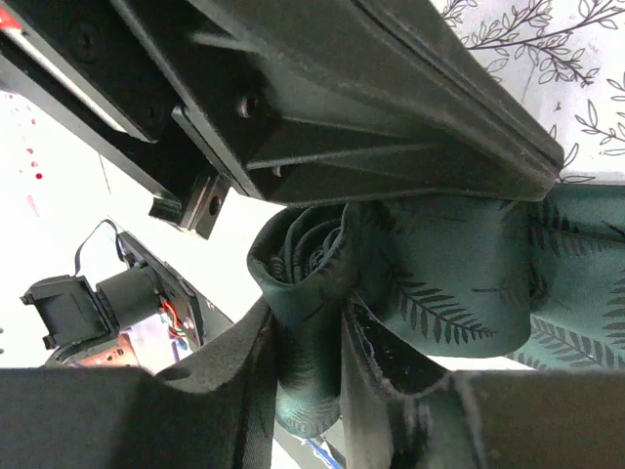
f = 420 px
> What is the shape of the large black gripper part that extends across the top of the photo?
It is long and tapers towards a blunt tip.
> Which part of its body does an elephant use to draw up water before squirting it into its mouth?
An elephant uses its trunk to draw up water.
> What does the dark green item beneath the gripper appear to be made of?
Fabric
> Could you check which is nearer to the camera, pixel (188, 322) or the spot near (306, 254)?
The spot near (306, 254).
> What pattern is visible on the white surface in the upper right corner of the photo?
Dark outlined leafy branches
> Say the depth of pixel (380, 278). Use centimetres. A rough figure will do. Say it as you would aloud.
Fourteen centimetres.
